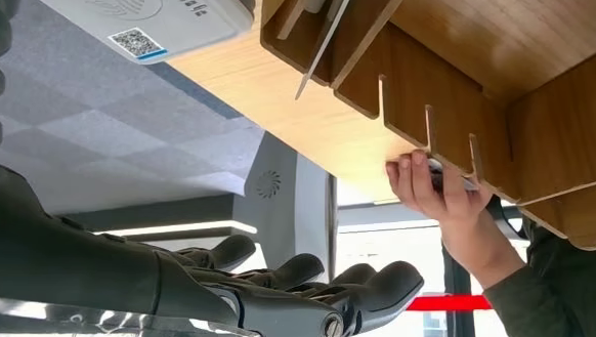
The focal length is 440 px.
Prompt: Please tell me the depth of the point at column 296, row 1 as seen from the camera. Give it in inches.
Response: 5.9 in.

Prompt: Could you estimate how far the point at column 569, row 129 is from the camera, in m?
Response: 0.180 m.

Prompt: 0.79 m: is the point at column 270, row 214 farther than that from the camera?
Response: Yes.

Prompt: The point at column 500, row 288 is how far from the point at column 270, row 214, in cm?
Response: 72.9 cm.

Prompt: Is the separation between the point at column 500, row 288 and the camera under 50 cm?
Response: No.

